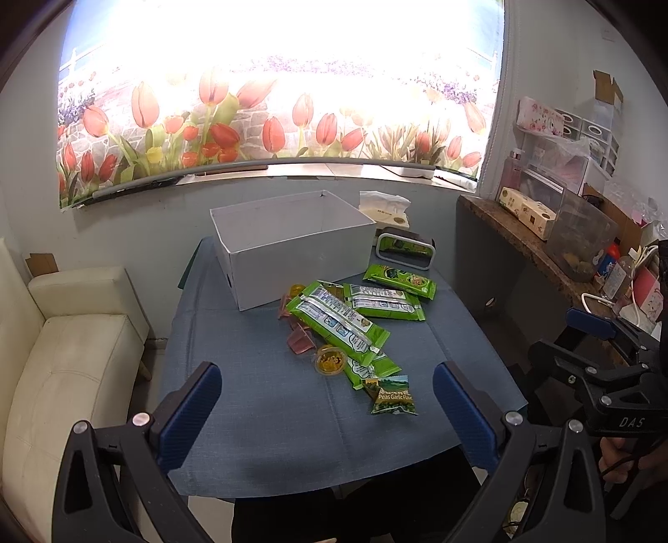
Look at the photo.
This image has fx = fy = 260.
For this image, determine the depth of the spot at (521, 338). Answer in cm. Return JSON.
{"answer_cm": 118.4}

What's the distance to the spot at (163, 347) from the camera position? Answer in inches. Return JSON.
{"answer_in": 39.0}

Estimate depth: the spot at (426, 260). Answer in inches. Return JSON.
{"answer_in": 22.5}

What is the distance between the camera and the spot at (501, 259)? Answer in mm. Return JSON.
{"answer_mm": 1078}

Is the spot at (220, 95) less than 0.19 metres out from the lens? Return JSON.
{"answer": false}

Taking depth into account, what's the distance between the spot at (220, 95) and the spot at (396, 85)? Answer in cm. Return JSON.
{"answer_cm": 48.2}

